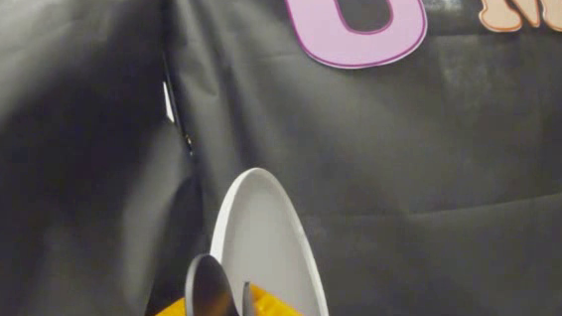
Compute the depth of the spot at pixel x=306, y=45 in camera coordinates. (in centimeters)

~65.1 cm

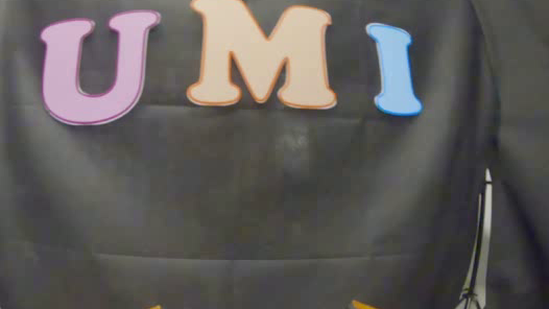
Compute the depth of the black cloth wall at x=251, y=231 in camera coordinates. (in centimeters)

~73.1 cm

